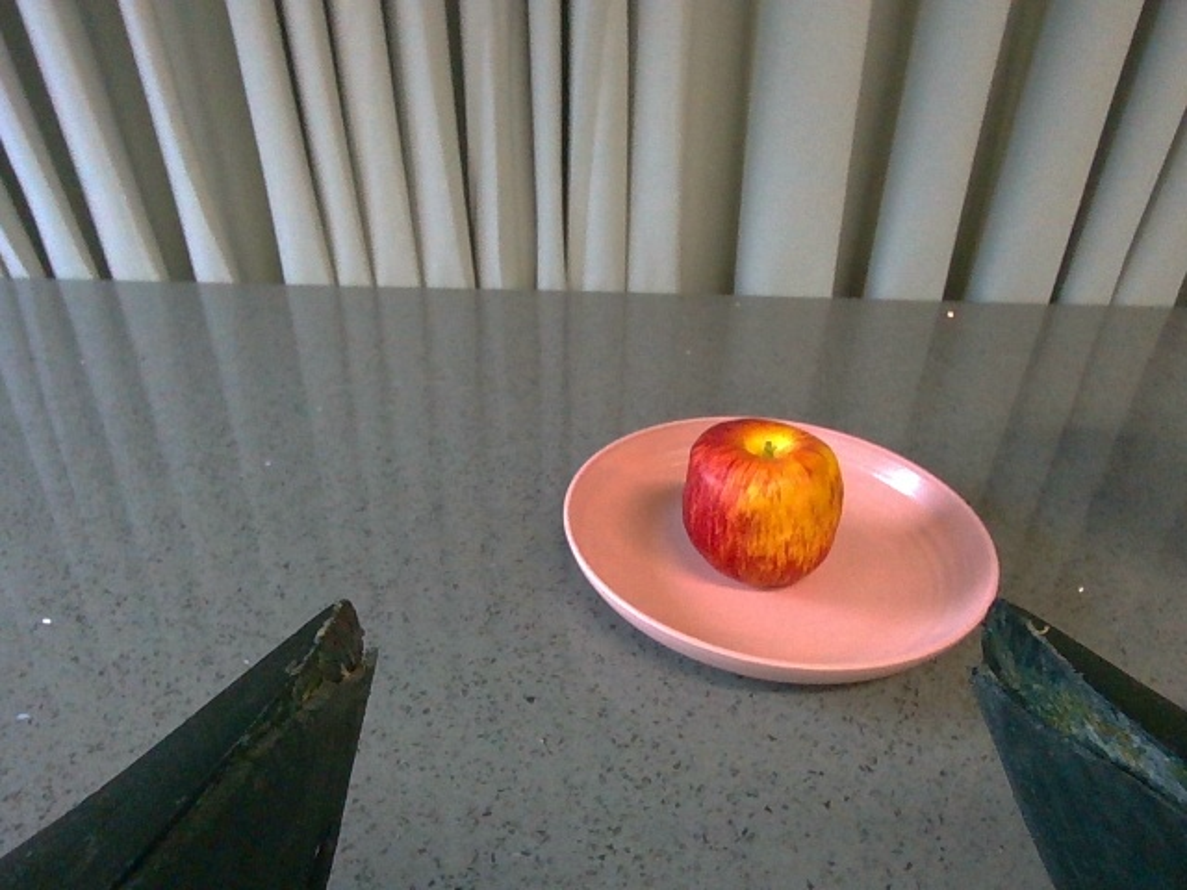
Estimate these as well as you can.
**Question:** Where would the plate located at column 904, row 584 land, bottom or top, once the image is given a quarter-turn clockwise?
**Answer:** Bottom.

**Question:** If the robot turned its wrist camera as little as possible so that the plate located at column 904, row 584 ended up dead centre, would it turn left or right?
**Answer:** Right.

